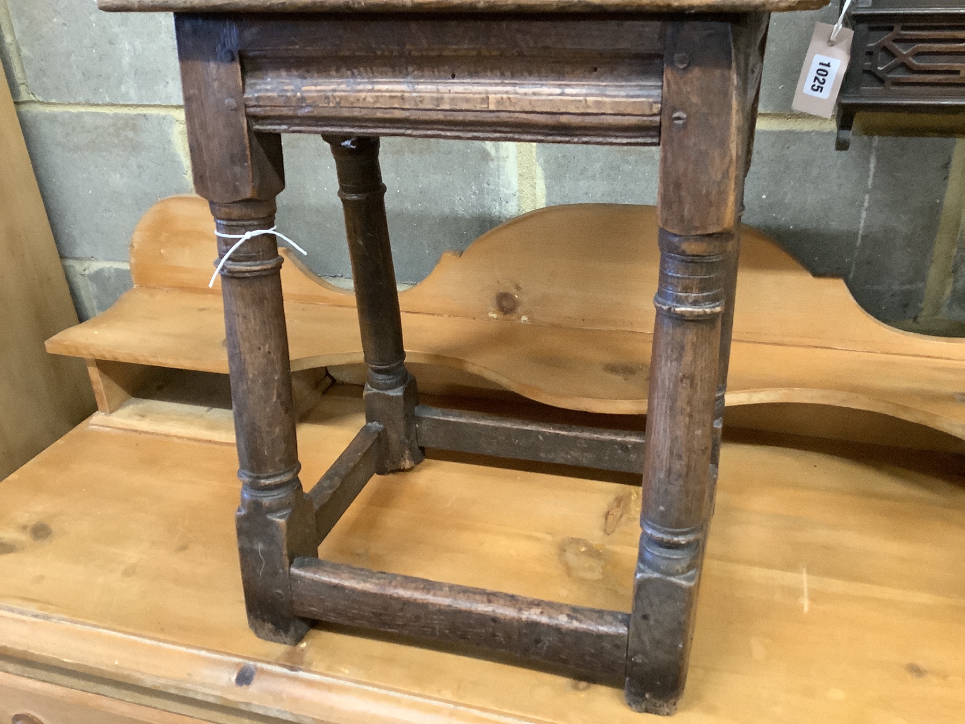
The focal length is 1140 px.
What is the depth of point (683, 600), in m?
0.866
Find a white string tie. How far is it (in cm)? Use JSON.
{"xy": [245, 238], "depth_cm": 86.9}
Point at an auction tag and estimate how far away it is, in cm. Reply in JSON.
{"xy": [823, 71], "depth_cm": 106.9}
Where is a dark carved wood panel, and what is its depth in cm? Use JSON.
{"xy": [455, 76], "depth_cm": 79.0}
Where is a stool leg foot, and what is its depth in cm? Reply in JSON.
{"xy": [687, 338], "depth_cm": 80.6}
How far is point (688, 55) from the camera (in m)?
0.737
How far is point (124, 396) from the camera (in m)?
1.426
